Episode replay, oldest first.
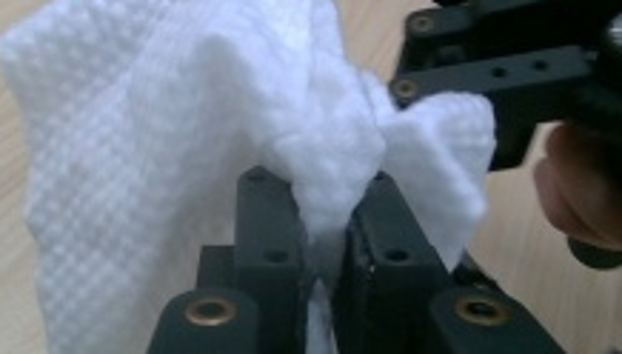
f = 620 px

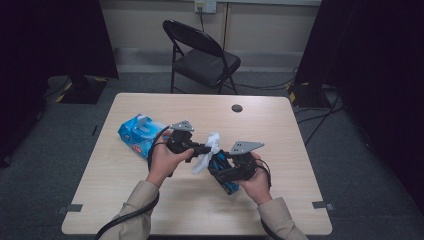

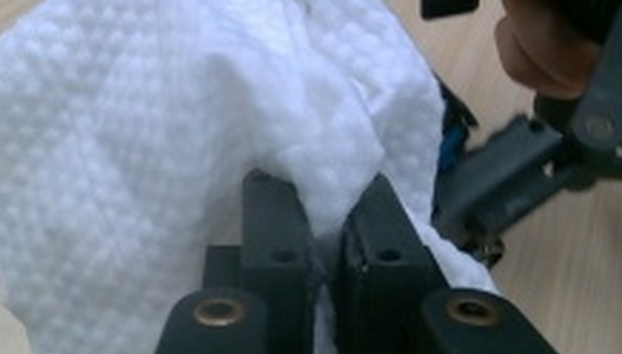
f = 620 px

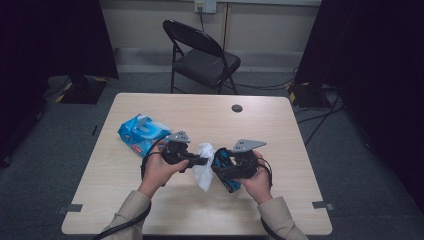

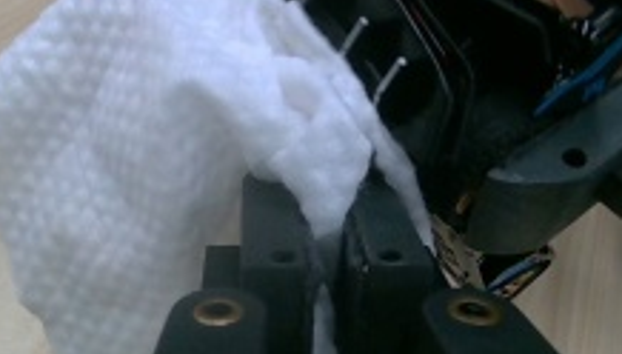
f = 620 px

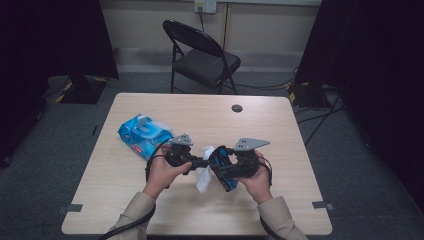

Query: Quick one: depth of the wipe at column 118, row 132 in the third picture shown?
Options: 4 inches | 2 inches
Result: 4 inches
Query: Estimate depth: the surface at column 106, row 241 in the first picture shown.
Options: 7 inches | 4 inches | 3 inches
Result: 4 inches
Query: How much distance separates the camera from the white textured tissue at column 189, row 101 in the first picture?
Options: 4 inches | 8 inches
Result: 4 inches
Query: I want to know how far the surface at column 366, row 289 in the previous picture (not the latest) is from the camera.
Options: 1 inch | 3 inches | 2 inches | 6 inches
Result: 3 inches
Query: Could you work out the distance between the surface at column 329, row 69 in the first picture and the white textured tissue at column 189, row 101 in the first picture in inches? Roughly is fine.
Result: 1 inch.
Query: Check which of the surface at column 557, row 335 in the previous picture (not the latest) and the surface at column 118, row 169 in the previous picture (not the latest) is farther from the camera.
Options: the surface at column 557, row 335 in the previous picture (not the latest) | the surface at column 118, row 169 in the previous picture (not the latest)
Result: the surface at column 557, row 335 in the previous picture (not the latest)
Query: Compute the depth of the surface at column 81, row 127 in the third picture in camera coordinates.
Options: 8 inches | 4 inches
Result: 4 inches
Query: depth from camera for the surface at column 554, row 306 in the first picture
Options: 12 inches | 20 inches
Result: 12 inches
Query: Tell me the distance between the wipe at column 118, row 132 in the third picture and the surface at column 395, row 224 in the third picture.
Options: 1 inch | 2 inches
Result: 2 inches
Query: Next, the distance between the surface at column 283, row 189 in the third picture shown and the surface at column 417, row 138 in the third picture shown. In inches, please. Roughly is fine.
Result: 1 inch.
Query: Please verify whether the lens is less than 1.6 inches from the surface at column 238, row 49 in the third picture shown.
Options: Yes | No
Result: No
